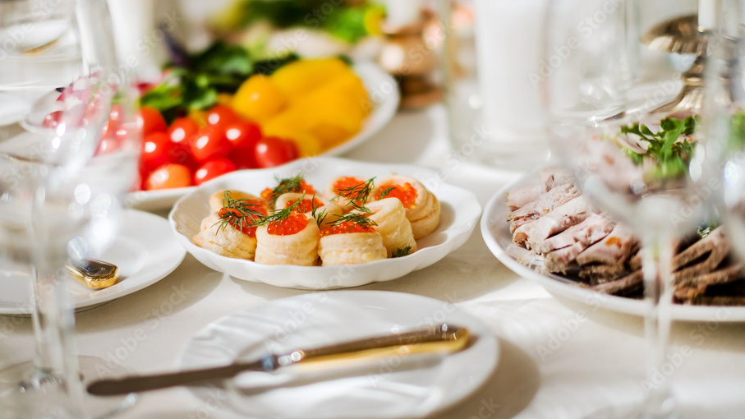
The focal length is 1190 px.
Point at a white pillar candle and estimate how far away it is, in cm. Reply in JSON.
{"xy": [510, 56], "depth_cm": 105.3}
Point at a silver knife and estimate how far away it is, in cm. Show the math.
Position in the image: (304, 356)
Opposite edges: (87, 389), (468, 333)
Size in pixels = √((468 − 87)² + (389 − 333)²) = 385 px
Actual size ≈ 22.5 cm
Distance = focal length × actual size ÷ size in pixels = 1190 × 22.5 ÷ 385 = 69.5 cm
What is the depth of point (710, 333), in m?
0.74
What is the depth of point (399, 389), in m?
0.69
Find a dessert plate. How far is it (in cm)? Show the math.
Position in the image: (345, 387)
Opposite edges: (180, 365), (498, 355)
Size in pixels = √((498 − 180)² + (365 − 355)²) = 318 px
Actual size ≈ 18.6 cm
Distance = focal length × actual size ÷ size in pixels = 1190 × 18.6 ÷ 318 = 69.6 cm
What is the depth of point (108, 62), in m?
0.66
